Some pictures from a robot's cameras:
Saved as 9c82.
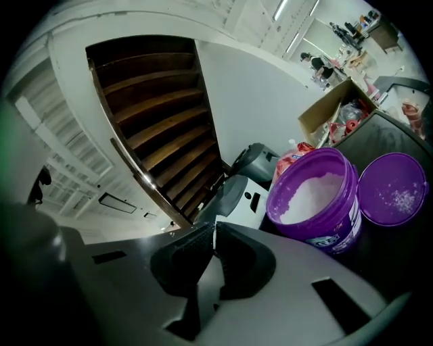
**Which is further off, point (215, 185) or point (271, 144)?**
Point (271, 144)

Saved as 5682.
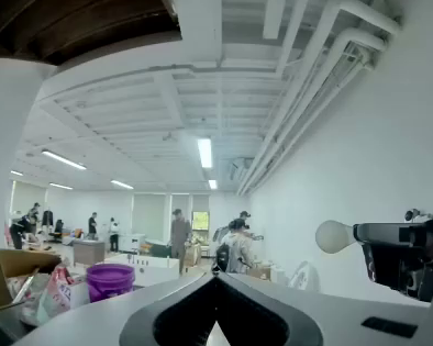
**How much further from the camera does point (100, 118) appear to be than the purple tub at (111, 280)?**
About 72.0 in

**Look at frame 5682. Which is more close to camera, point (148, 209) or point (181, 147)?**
Point (181, 147)

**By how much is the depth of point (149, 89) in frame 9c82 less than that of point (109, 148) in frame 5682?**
88.4 in

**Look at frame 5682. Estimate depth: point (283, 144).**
About 97.2 in

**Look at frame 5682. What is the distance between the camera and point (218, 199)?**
About 185.1 in

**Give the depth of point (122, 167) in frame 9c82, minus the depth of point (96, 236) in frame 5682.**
-107.9 in

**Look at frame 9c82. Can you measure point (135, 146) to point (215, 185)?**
About 33.7 in

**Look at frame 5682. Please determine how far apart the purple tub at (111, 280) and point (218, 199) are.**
About 171.6 in

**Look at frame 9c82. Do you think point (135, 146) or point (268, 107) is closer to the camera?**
Point (135, 146)

